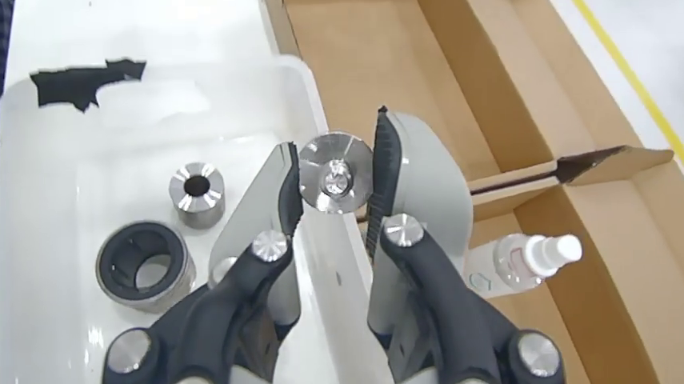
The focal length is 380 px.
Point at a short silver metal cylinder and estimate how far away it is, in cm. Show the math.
Position in the image: (194, 187)
Edge pixels: (170, 196), (224, 196)
Apparent size = 224 - 170 = 54 px
True size ~ 3.7 cm
Distance from the camera = focal length * true size / apparent size = 380 * 3.7 / 54 = 26.0 cm
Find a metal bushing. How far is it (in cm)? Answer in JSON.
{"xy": [142, 246], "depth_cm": 25.5}
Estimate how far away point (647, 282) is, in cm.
34.7
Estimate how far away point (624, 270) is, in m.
0.329
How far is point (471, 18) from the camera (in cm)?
42.6
